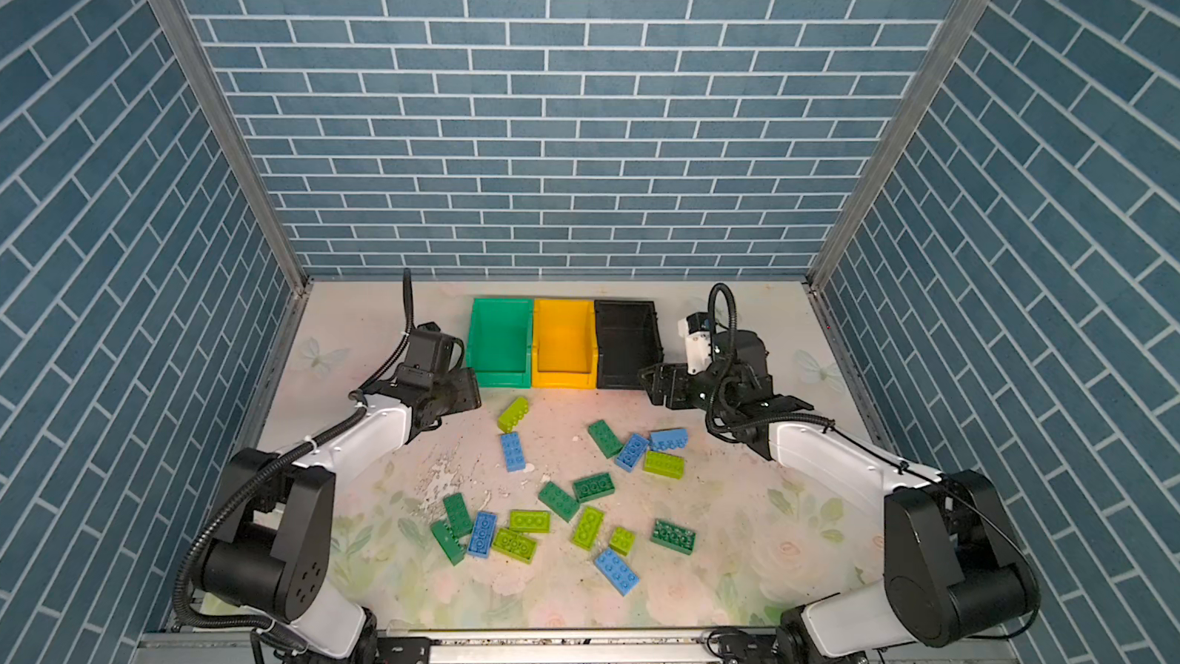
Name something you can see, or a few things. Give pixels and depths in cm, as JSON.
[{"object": "black plastic bin", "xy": [638, 364], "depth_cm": 90.5}, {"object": "small lime lego brick", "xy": [623, 540], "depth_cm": 85.3}, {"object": "yellow plastic bin", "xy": [564, 328], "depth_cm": 112.9}]
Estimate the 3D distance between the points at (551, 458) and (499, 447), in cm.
9.4
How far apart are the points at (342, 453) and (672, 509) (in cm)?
58.5
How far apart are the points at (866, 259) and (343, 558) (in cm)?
112.1
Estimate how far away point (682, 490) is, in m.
0.923
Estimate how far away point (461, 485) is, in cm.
92.8
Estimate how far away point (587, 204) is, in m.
1.113
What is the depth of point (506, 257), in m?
1.230
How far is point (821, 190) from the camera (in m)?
1.102
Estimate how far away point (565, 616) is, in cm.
80.0
